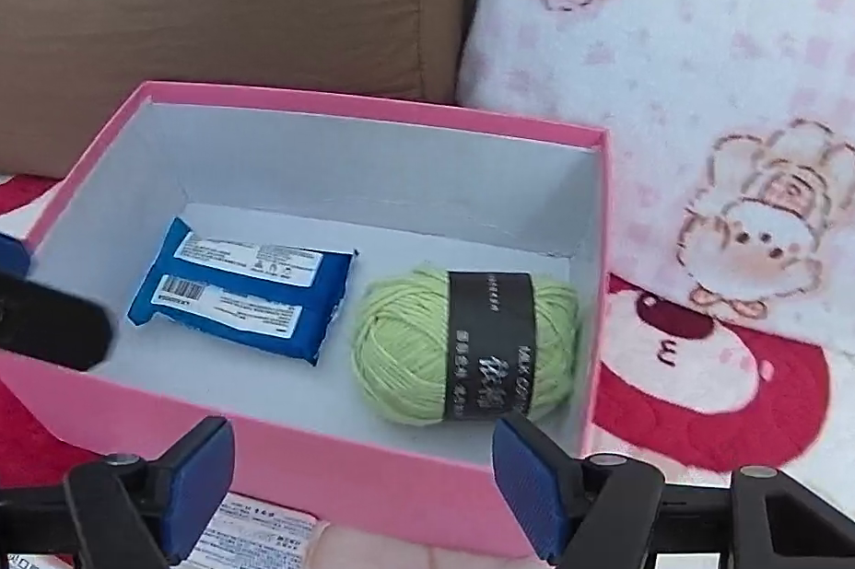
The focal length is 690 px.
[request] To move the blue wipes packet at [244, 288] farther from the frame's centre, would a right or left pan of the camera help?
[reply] right
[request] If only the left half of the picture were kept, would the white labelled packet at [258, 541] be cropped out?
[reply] no
